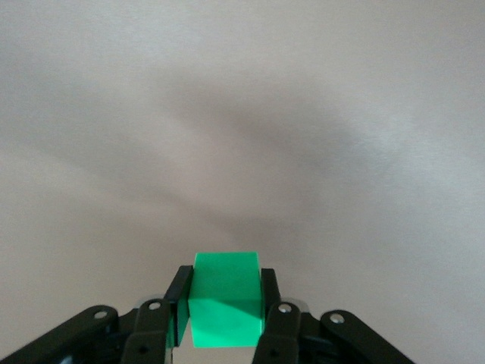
- I'm wondering whether the green cube is less wide than 3 in.
- Yes.
- From this vantage point, how far off is the green cube? Roughly is fine.
- 5 in.
